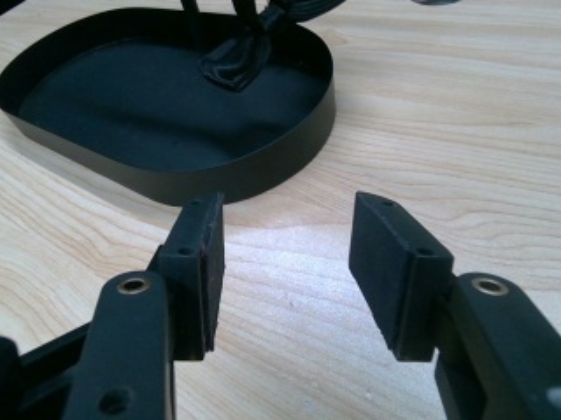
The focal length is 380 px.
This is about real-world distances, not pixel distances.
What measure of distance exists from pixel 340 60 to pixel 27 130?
0.239 metres

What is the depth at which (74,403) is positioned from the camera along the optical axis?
0.146 feet

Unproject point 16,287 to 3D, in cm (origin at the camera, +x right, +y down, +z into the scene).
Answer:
(-14.4, 4.3, 19.8)

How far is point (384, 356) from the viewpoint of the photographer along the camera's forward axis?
0.490 ft

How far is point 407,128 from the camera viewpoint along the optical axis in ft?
0.741

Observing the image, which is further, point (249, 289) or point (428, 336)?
point (249, 289)

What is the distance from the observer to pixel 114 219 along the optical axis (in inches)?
8.61

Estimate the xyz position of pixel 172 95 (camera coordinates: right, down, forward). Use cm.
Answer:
(-8.3, -8.9, 28.9)

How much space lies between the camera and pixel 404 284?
7.7 centimetres

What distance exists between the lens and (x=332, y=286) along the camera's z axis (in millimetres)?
171

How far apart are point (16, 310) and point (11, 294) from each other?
13mm

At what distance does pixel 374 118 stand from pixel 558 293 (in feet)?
0.429

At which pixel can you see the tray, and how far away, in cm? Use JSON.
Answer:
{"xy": [255, 175], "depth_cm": 20.0}

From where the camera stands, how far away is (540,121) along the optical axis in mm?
212

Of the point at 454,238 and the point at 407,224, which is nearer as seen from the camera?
the point at 407,224

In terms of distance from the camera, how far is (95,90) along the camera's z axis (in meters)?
0.317

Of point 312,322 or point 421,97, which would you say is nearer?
point 312,322

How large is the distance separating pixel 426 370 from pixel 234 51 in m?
0.185
